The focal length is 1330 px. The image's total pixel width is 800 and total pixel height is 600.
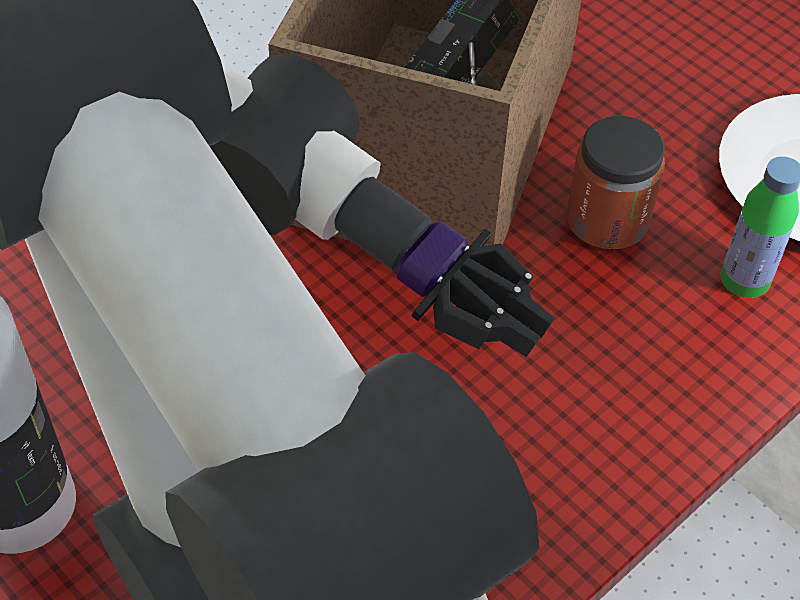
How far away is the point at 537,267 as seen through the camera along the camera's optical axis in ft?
3.963

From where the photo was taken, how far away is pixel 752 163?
4.198 feet

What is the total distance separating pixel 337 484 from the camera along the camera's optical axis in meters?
0.522

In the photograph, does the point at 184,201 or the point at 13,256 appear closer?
the point at 184,201

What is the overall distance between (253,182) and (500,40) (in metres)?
0.434

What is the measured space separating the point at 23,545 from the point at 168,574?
275mm

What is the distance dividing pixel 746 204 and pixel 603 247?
14.4cm

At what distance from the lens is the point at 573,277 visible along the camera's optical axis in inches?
47.32

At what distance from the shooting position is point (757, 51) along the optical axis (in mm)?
1384

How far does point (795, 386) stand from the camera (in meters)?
1.135

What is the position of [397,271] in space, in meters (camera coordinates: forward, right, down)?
(0.912, -0.002, -0.020)

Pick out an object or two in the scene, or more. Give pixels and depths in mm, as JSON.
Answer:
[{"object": "bottle", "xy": [763, 230], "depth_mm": 1119}]

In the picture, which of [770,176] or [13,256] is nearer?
[770,176]

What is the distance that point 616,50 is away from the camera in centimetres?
138.2

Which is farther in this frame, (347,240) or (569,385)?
(347,240)

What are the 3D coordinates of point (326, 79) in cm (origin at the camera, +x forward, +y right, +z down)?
(92.9, -5.1, -15.4)

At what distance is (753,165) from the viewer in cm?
127.9

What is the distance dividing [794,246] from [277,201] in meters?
0.552
